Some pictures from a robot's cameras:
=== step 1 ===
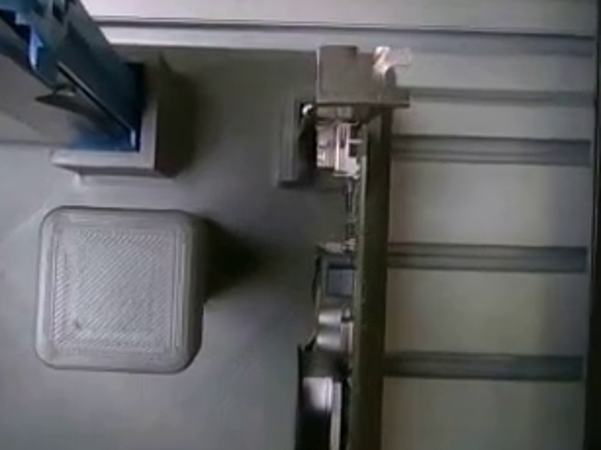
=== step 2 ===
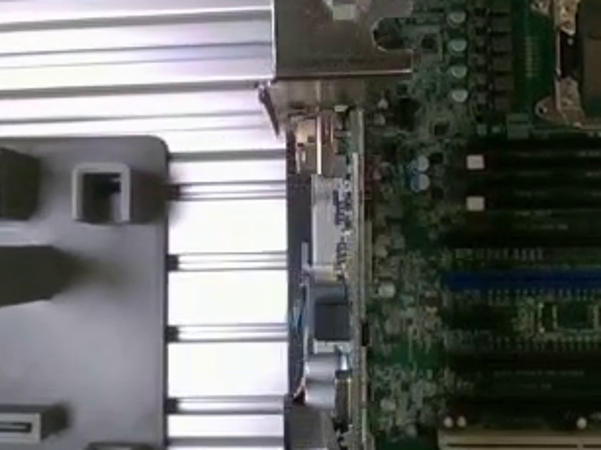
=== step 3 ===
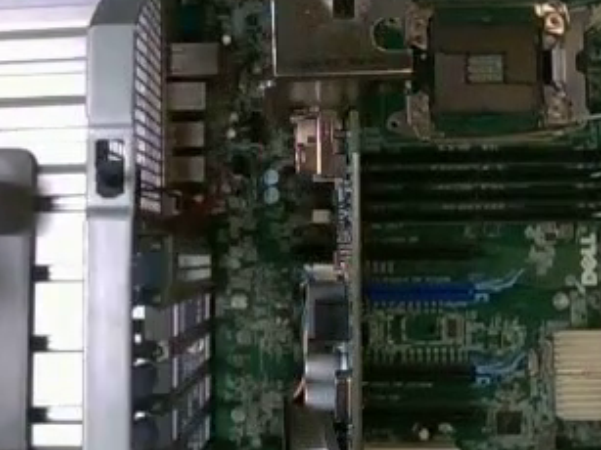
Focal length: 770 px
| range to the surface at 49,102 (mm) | 436 |
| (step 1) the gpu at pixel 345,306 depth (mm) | 205 |
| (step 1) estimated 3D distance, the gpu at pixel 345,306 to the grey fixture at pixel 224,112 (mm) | 103 |
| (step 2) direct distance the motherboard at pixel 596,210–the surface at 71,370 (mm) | 293 |
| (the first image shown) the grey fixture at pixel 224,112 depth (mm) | 277 |
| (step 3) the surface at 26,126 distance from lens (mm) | 436 |
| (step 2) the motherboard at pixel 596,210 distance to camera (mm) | 404 |
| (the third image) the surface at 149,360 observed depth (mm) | 281 |
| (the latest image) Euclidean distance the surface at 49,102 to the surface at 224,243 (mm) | 135 |
